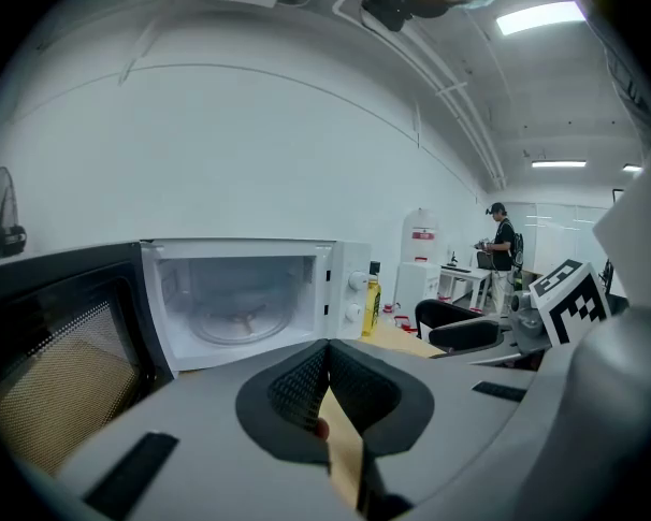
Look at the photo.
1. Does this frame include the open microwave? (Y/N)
Y.
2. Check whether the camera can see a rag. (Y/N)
N.
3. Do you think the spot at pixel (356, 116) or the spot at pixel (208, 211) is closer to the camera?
The spot at pixel (208, 211).
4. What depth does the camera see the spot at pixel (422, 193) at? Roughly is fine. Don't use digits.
One hundred fifty-four centimetres.
